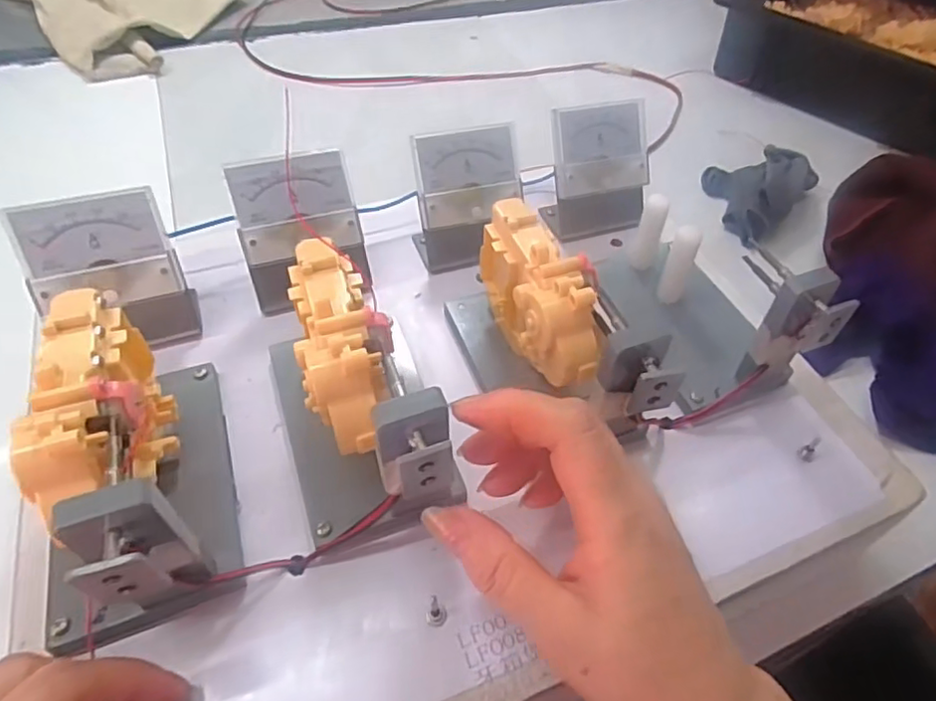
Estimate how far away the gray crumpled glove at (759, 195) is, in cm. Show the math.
Edge pixels: (723, 227), (817, 174)
True size ≈ 10.0 cm
Size in the image = √((817 - 723)² + (227 - 174)²) = 108 px
Focal length ≈ 610 px
Depth = focal length · true size / size in the image = 610 · 10.0 / 108 = 56.5 cm
